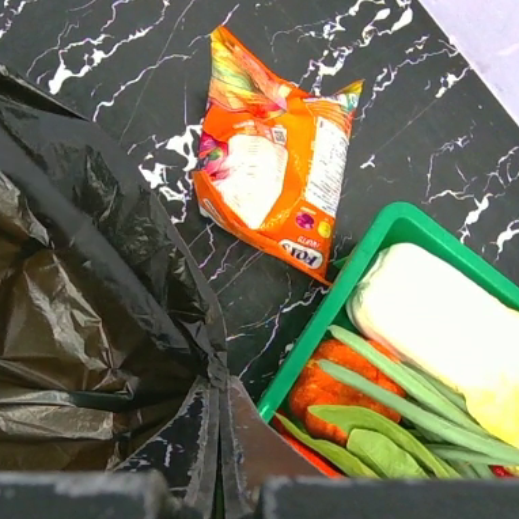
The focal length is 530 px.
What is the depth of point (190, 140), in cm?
40.3
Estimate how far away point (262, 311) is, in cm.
40.8
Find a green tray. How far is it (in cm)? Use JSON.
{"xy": [401, 223], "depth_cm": 36.9}
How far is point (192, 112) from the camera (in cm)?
40.4
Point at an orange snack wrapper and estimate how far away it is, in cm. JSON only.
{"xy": [273, 139], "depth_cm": 36.4}
